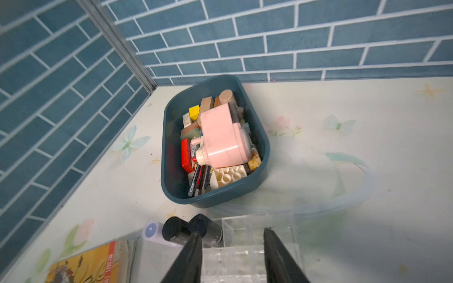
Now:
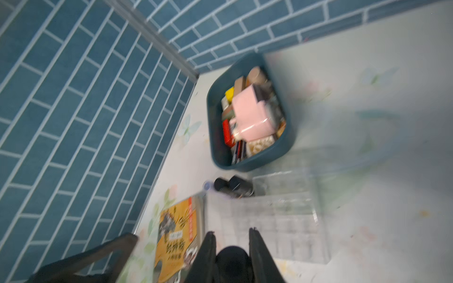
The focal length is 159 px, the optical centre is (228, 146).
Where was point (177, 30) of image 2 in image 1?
[140, 30]
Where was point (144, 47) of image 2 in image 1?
[89, 33]
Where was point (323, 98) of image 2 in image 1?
[294, 134]
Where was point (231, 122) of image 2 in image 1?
[192, 142]
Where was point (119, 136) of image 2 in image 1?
[6, 133]
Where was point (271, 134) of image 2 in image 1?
[242, 164]
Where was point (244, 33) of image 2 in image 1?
[217, 58]
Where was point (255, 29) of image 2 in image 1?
[229, 57]
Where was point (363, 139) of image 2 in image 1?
[335, 181]
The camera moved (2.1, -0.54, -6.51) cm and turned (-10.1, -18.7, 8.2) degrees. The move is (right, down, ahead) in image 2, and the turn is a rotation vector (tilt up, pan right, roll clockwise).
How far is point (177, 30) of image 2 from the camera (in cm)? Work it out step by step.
In image 1: (140, 30)
Lens distortion: small, but non-square pixels can throw off triangulation
Depth ≈ 52.0 cm
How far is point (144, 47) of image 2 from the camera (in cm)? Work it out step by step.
In image 1: (89, 33)
Lens distortion: small, but non-square pixels can throw off triangulation
Depth ≈ 53.8 cm
